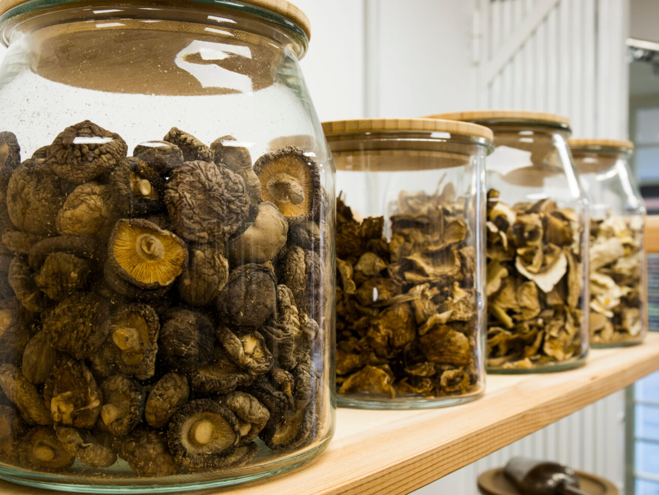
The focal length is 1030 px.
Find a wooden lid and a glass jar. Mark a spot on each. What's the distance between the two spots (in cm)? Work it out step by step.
Wooden lid: pixel (407, 127), depth ~ 71.2 cm
Glass jar: pixel (410, 261), depth ~ 71.3 cm
Gap across the image ~ 9.2 cm
Depth gap = 71.3 - 71.2 = 0.1 cm
Straight-line distance = sqrt(gap across the image**2 + depth gap**2) = sqrt(9.2**2 + 0.1**2) = 9.2 cm
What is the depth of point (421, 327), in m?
0.70
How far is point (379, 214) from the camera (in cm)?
73.7
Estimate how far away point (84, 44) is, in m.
0.55
